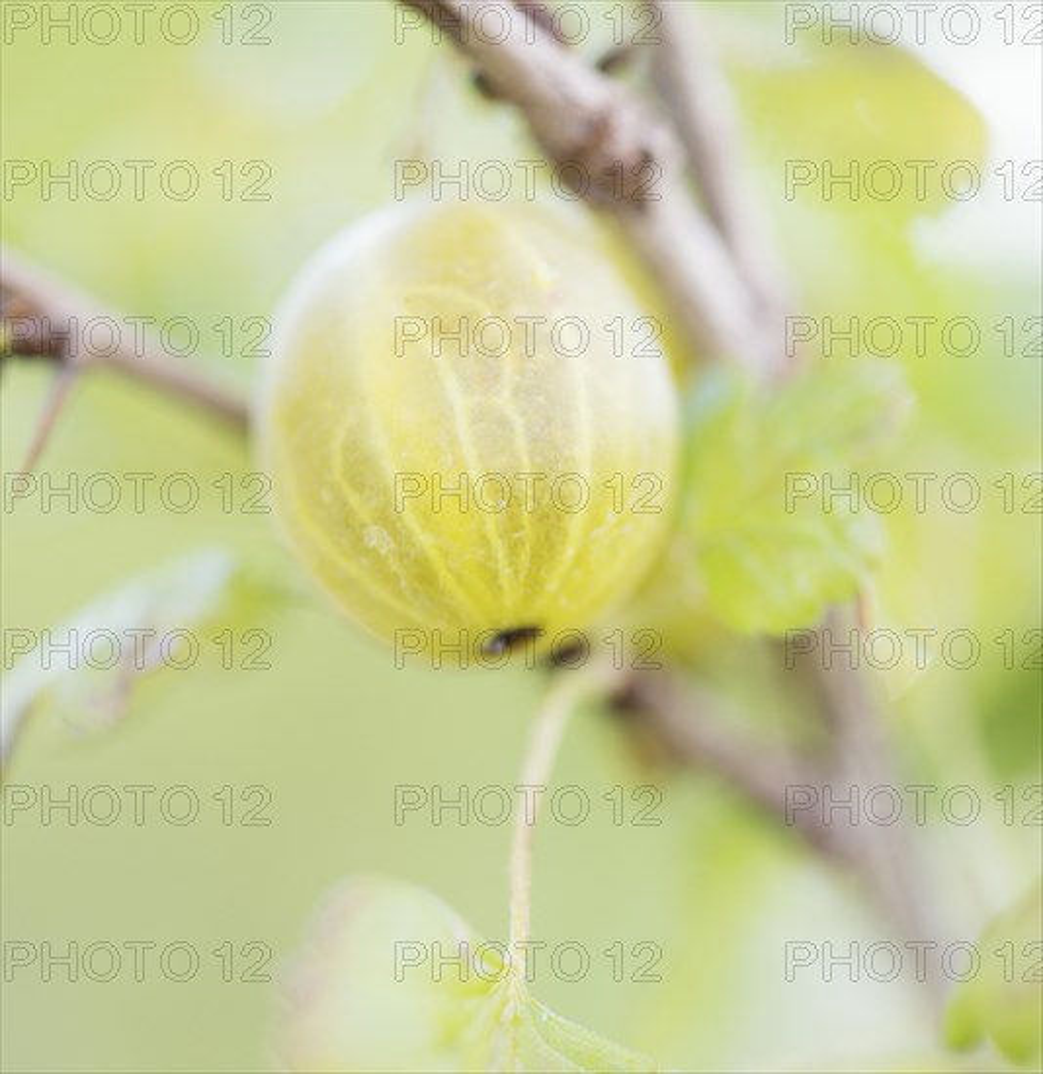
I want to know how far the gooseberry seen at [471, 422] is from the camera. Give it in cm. 8.5
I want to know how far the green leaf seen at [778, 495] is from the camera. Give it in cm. 9.6
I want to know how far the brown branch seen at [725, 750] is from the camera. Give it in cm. 12.0
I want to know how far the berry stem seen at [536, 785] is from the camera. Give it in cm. 9.0
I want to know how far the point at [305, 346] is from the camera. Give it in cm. 8.8
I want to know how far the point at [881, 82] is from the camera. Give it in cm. 11.4
